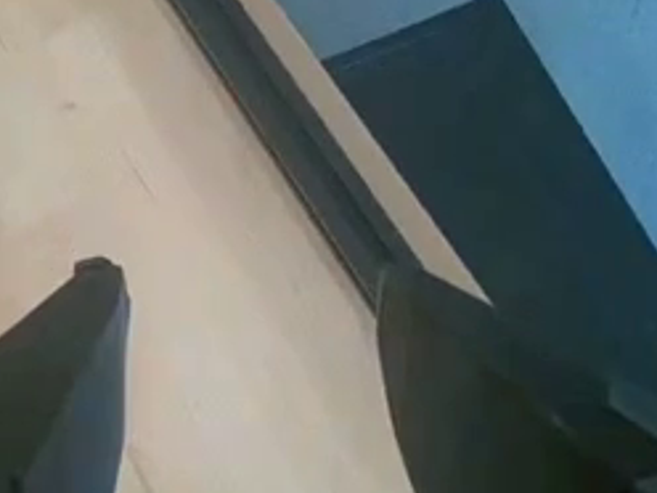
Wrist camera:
camera proximity point <536, 266> vs point <361, 284>: point <361, 284>
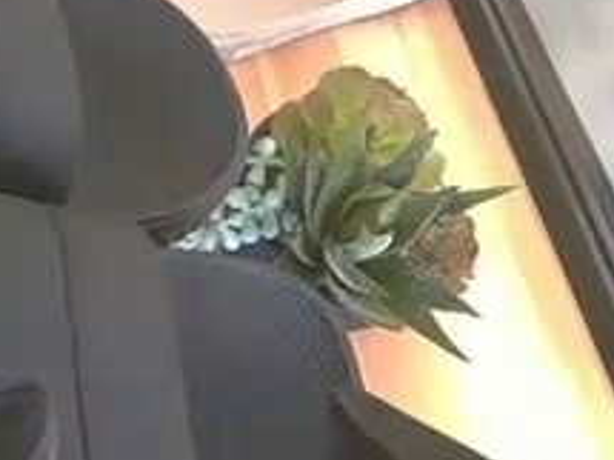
camera proximity point <129, 201> vs point <566, 161>: point <129, 201>
